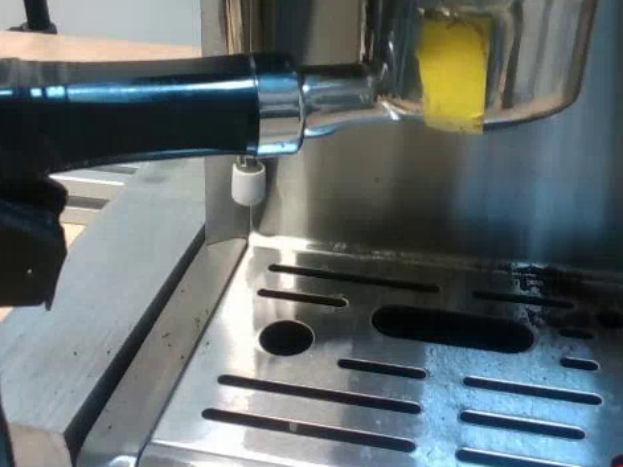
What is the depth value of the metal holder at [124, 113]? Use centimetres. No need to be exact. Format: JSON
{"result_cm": 20}
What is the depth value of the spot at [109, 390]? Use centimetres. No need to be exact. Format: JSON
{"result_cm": 28}
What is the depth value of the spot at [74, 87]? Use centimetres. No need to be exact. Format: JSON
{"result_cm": 19}
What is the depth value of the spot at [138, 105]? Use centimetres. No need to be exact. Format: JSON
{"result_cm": 20}
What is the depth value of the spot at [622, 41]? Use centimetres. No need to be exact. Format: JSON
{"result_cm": 27}
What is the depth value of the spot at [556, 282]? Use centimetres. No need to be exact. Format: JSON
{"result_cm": 31}
